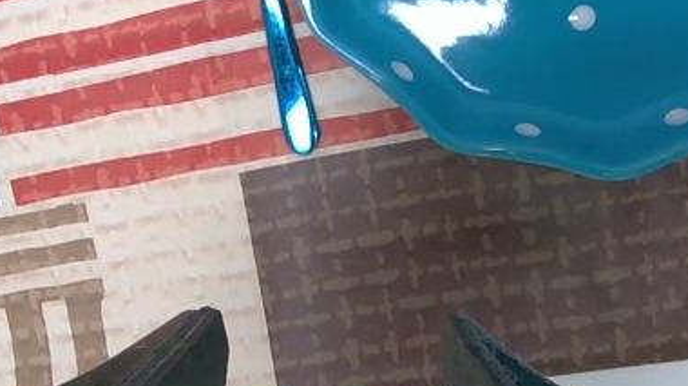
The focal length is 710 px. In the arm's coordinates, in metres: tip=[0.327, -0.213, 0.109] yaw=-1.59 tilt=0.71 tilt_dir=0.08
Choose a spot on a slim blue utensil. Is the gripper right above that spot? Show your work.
Slim blue utensil: pixel (296, 104)
Going straight down, the gripper lands at: (361, 243)
Error right in the image ≈ -0.022 m
Error up in the image ≈ 0.047 m
Image right, in the arm's axes = (cos(yaw), sin(yaw)) = (cos(-1.59), sin(-1.59)) = (-0.019, -1.000)
Image up, in the arm's axes = (-sin(yaw), cos(yaw)) = (1.000, -0.019)
Move = error right × image right + error up × image up = -0.022 × (-0.019, -1.000) + 0.047 × (1.000, -0.019) = (0.047, 0.021) m
Target = tip + move = (0.327, -0.213) + (0.047, 0.021) = (0.374, -0.192) m
Length of the move = √(0.047² + 0.021²) = 0.051 m
Lined up (within 0.02 m)? 0.051 ≥ 0.02, so no
